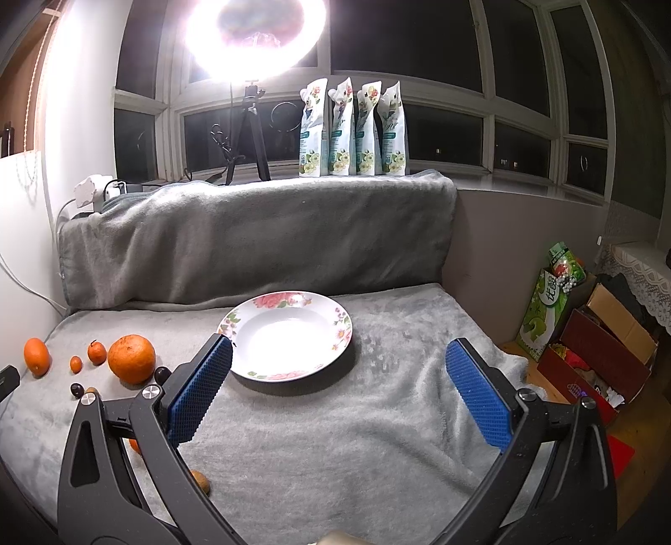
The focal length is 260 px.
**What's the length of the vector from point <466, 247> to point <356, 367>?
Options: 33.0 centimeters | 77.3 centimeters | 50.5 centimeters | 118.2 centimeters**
33.0 centimeters

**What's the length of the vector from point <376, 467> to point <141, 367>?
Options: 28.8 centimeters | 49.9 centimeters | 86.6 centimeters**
28.8 centimeters

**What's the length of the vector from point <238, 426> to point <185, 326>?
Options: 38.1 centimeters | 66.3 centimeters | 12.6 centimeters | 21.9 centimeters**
21.9 centimeters

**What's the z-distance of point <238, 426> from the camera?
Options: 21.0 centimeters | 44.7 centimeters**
21.0 centimeters

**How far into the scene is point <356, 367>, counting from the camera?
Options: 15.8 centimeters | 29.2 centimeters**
29.2 centimeters

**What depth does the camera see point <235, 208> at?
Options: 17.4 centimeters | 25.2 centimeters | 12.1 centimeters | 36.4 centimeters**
36.4 centimeters

